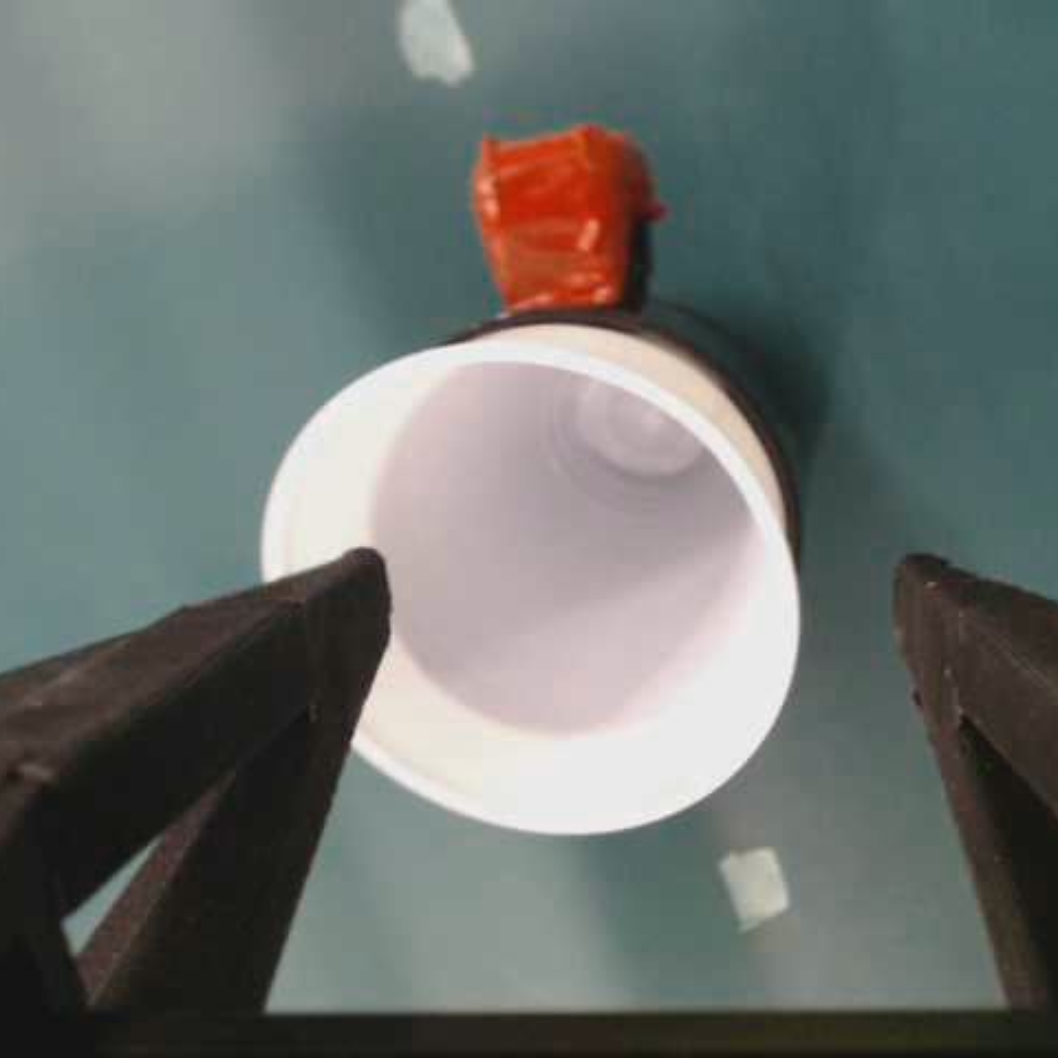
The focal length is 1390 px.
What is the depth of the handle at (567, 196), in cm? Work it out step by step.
Real span ≈ 2.7 cm
Endpoints: (567, 131), (567, 309)
Span in pixels = 309 - 131 = 178 px
Distance = focal length * real span / span in pixels = 1390 * 2.7 / 178 = 21.1 cm
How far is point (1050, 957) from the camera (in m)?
0.095
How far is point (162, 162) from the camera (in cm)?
27.6
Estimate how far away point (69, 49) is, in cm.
27.2
